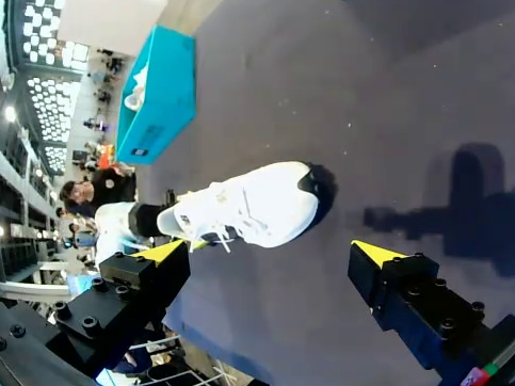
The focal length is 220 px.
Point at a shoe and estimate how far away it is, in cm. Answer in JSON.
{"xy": [262, 207], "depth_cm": 25.7}
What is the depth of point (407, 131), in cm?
21.1
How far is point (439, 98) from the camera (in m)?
0.18
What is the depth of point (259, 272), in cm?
34.2
